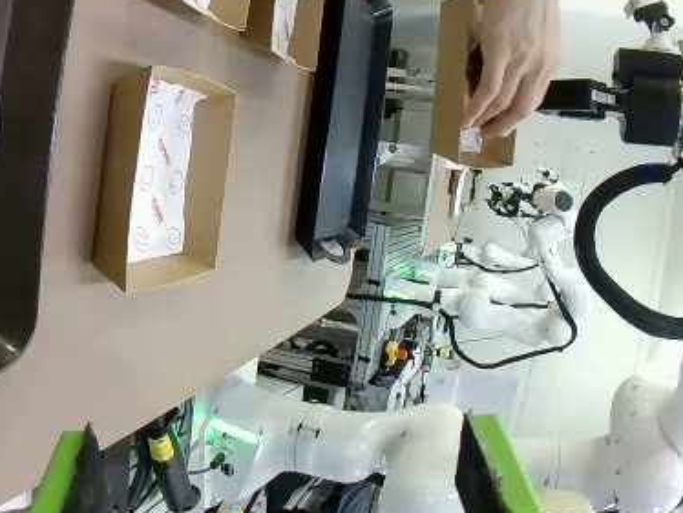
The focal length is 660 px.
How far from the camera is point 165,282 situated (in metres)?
0.460

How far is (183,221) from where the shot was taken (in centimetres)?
50.8

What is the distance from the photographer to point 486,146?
1.800 feet

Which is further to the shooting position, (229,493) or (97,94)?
(229,493)

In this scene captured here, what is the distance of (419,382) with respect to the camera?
2870 millimetres

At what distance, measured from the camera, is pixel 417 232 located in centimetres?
267.4

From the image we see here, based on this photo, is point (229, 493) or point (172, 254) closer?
point (172, 254)

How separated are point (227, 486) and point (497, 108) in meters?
0.749

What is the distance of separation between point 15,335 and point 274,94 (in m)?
0.414

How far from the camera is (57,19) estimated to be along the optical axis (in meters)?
0.289

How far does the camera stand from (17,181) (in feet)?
0.976

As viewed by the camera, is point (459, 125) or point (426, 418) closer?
point (459, 125)

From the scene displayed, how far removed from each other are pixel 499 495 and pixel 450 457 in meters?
0.825

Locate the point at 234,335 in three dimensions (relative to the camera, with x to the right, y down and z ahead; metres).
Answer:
(-0.107, 0.080, 0.660)

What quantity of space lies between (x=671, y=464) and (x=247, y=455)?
0.606 m

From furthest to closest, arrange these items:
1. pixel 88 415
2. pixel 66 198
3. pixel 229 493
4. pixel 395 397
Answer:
pixel 395 397, pixel 229 493, pixel 88 415, pixel 66 198

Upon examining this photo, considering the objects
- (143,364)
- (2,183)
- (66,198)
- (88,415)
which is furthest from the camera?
(143,364)

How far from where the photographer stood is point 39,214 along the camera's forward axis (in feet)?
0.989

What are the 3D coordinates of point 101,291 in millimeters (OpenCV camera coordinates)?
(-158, 24, 419)

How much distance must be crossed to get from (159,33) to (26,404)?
0.263 meters

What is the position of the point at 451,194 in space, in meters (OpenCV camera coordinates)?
(0.462, -0.255, 2.725)

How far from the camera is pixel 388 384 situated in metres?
2.576

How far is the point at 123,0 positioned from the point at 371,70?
0.654 metres
